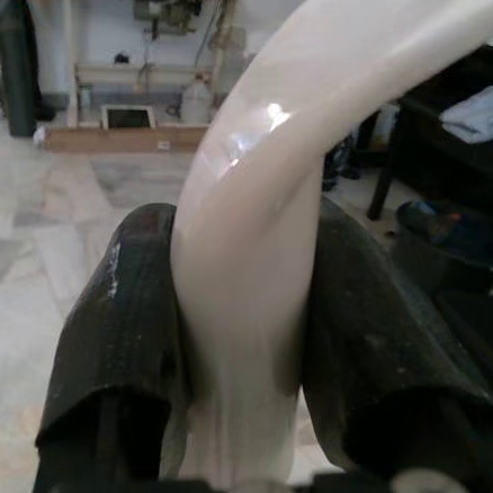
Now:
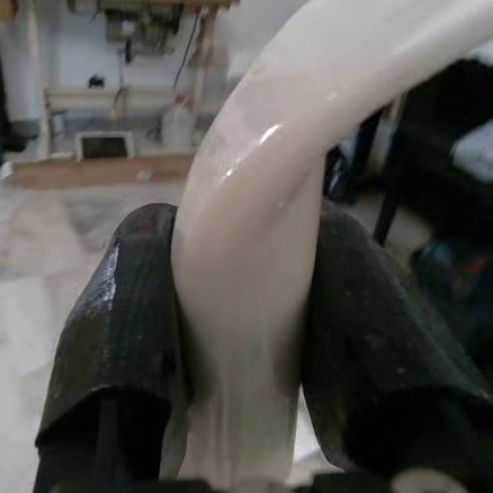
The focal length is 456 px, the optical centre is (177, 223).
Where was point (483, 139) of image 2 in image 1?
[466, 108]
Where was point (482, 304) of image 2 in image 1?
[457, 245]
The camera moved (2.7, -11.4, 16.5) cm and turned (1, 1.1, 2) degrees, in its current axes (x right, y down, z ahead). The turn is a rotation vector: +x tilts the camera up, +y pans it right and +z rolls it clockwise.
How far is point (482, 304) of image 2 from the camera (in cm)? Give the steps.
In image 1: (457, 245)
Lens distortion: small
With the camera's turn undone = (457, 245) rotated by (-1, -1.1, -2) degrees = (446, 243)
Parallax in y = 243 - 304 = -61 px
Pixels from centre = 243 - 223 = 20 px
Depth = (focal length * move down - pixels from centre * move ahead) / parallax = (456 * (-11.4) - 20 * 16.5) / (-61) = (-5198.4 - 330) / (-61) = -5528.4 / (-61) = 90.6 cm
